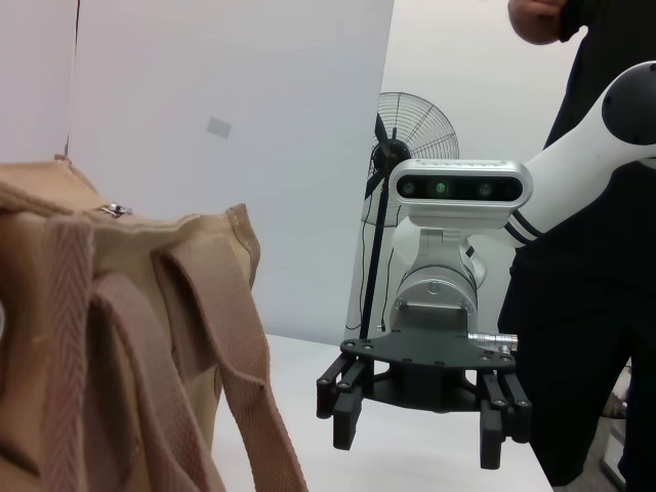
Where in the image do you see a fan, and how far from the camera (in centimetres)? -> [410, 134], 240.7 centimetres
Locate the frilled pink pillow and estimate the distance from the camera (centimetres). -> Not found
What's the depth to the surface at [488, 73]? -> About 233.2 centimetres
Report the depth value at the surface at [92, 98]. -> About 83.3 centimetres
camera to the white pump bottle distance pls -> Not in frame
